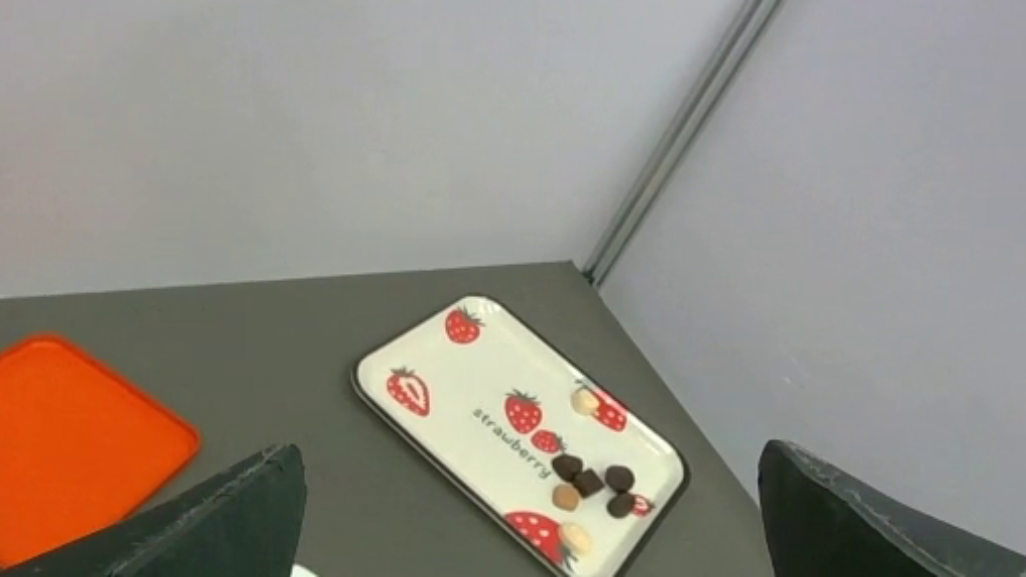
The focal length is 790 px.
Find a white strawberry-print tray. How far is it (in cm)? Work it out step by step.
Pixel: (480, 394)
Endpoints: (406, 332), (645, 536)
Apparent size = √((645 − 406)² + (536 − 332)²) = 314 px
Actual size ≈ 35.2 cm
Depth = focal length × actual size ÷ apparent size = 790 × 35.2 ÷ 314 = 88.6 cm
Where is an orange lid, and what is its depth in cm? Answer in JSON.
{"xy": [37, 448], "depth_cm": 63.8}
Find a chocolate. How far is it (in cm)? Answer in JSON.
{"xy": [619, 479], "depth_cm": 87.2}
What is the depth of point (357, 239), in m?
0.906
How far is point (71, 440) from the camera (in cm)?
65.4
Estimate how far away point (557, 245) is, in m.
1.120
